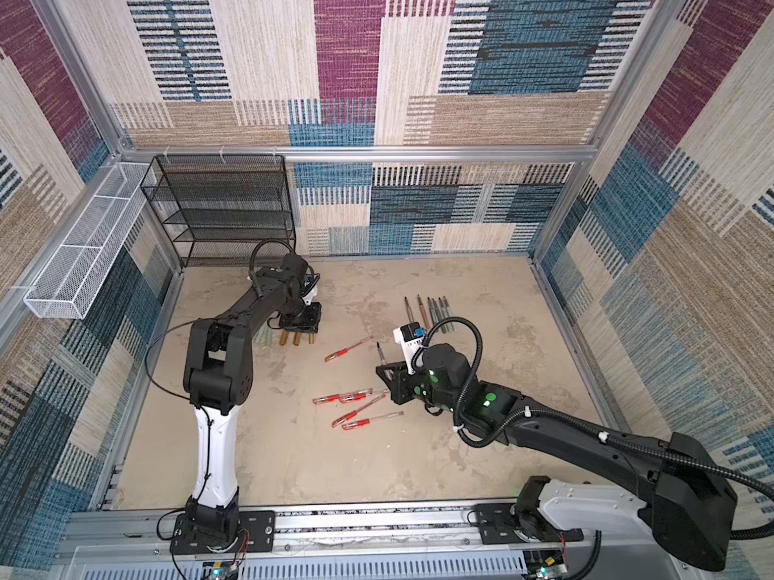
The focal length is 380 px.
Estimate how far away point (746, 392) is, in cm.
61.9
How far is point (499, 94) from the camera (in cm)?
87.0
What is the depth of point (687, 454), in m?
0.426
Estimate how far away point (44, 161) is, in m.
0.724
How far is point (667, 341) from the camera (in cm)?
77.2
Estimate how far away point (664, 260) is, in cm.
77.0
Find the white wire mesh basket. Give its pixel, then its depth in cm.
(64, 286), 71.3 cm
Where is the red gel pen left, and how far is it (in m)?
(340, 398), 0.921 m
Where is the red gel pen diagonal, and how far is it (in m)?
(351, 414), 0.897 m
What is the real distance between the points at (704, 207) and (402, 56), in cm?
64.5
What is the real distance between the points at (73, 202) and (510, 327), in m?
1.110
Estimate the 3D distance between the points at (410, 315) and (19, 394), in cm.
87.4
